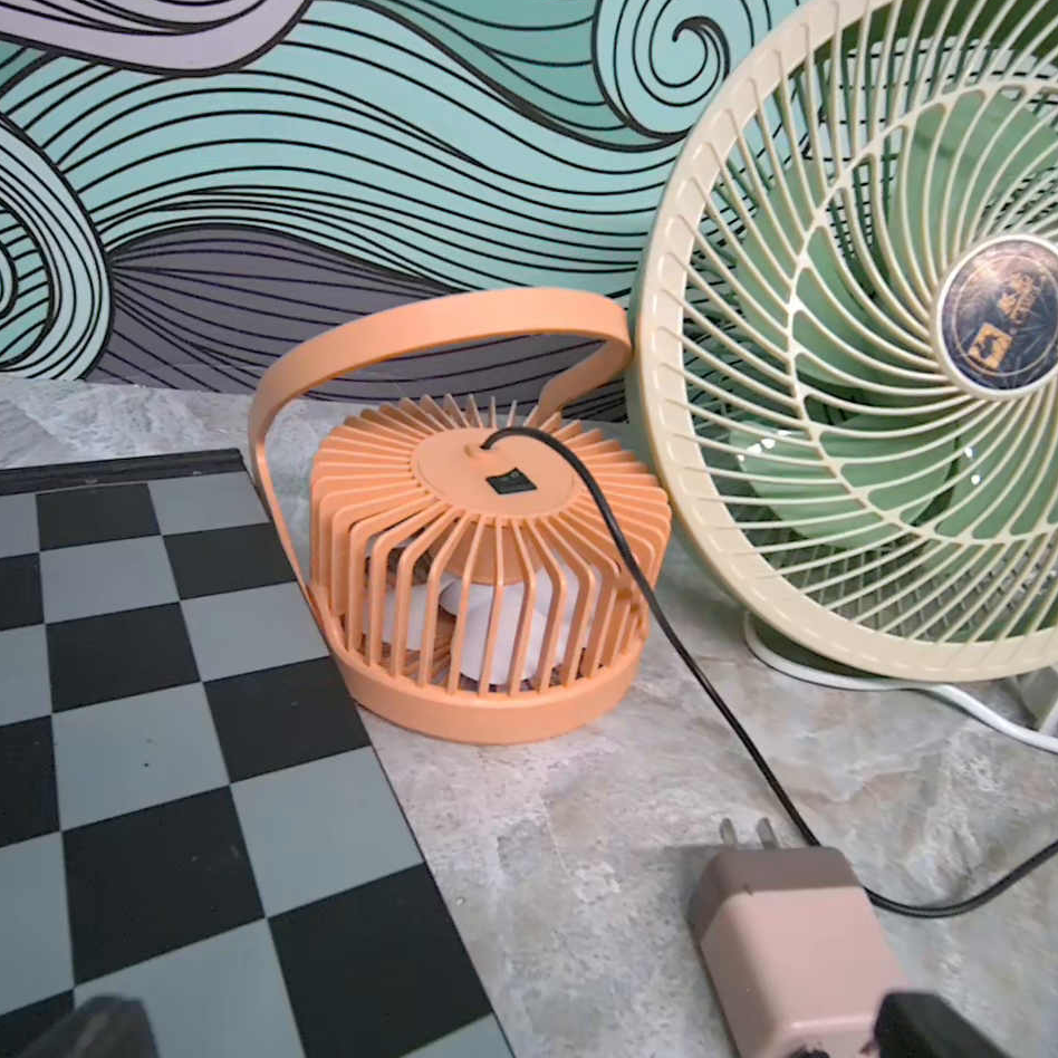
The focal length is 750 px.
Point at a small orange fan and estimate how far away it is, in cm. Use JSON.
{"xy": [468, 586], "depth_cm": 21.9}
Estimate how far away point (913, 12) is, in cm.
24.6
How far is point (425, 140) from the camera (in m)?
0.404
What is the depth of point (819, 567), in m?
0.274
